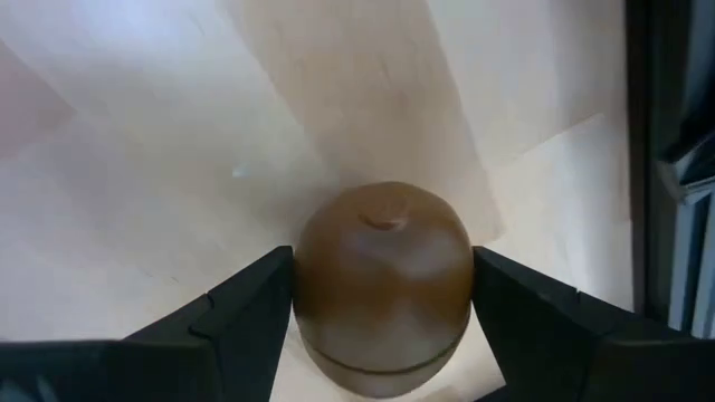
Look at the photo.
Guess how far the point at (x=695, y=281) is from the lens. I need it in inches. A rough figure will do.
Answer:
Around 6 in
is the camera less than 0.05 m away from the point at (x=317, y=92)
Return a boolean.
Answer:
False
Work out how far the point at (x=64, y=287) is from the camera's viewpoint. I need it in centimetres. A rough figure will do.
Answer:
Around 11 cm
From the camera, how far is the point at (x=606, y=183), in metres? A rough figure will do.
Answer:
Around 0.14 m
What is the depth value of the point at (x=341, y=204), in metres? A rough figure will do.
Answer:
Around 0.10 m
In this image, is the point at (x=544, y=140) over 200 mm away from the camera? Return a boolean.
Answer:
False
